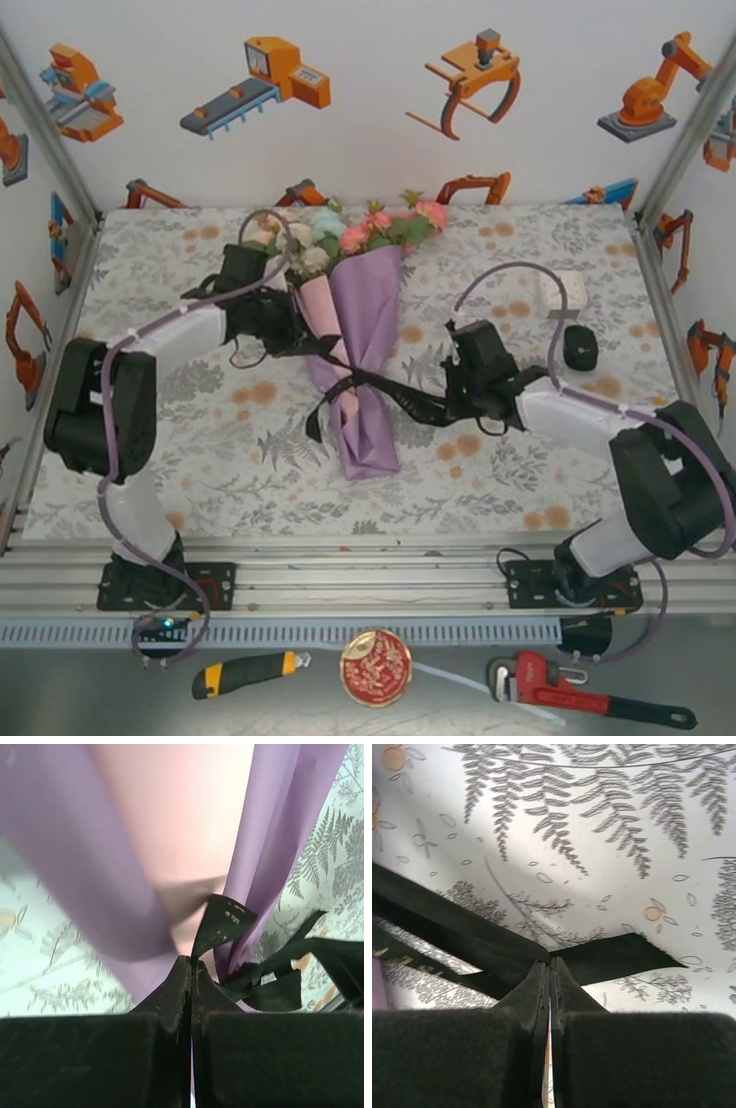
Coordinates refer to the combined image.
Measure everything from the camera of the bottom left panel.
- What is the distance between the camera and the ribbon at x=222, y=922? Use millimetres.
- The ribbon at x=222, y=922 has a depth from the camera of 146 mm.
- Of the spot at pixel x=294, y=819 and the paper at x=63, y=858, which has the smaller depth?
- Of the spot at pixel x=294, y=819 and the paper at x=63, y=858, the one in front from the camera's view is the paper at x=63, y=858.
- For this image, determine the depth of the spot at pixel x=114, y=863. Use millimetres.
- The spot at pixel x=114, y=863 sits 165 mm from the camera.
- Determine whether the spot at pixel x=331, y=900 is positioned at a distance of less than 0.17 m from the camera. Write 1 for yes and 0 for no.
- 0
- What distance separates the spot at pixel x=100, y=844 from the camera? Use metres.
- In this image, the depth of the spot at pixel x=100, y=844 is roughly 0.156 m.
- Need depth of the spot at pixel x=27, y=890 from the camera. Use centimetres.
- The camera sees the spot at pixel x=27, y=890 at a depth of 15.0 cm.
